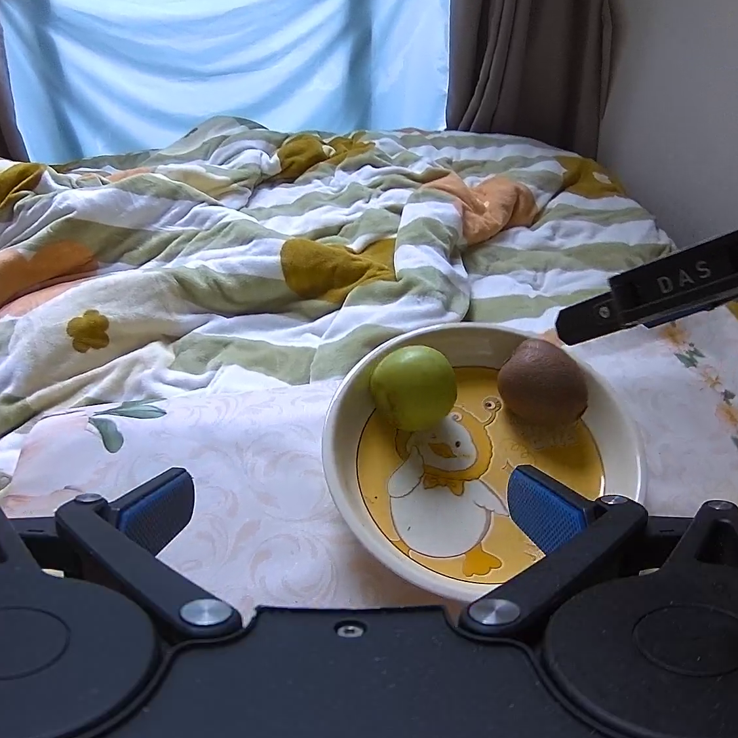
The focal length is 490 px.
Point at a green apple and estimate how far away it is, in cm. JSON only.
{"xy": [414, 379], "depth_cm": 28.9}
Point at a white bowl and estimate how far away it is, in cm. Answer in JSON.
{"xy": [468, 344], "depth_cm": 34.1}
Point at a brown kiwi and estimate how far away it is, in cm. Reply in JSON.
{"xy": [541, 383], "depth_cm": 29.5}
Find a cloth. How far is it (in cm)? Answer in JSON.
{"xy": [531, 27], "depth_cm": 104.7}
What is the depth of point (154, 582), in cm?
6.6
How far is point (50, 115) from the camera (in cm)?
114.6
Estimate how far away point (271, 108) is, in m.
1.289
